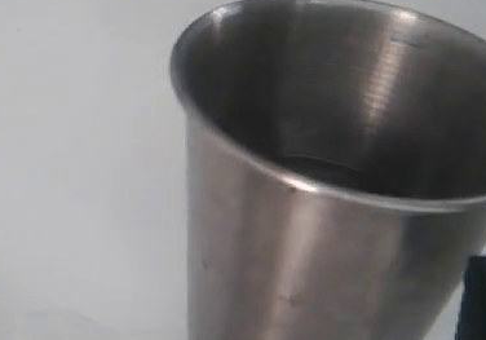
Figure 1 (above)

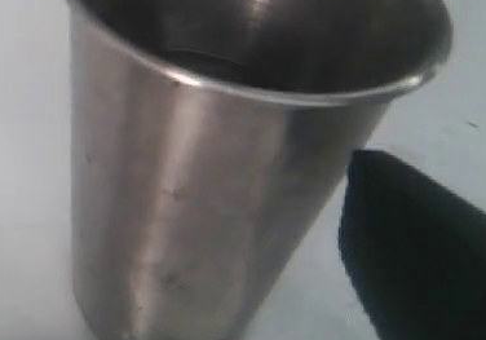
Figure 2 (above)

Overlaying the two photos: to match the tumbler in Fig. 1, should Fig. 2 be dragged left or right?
Right
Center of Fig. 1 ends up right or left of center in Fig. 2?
Left
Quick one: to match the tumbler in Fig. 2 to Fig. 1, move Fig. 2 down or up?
Down
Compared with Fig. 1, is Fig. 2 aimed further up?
No
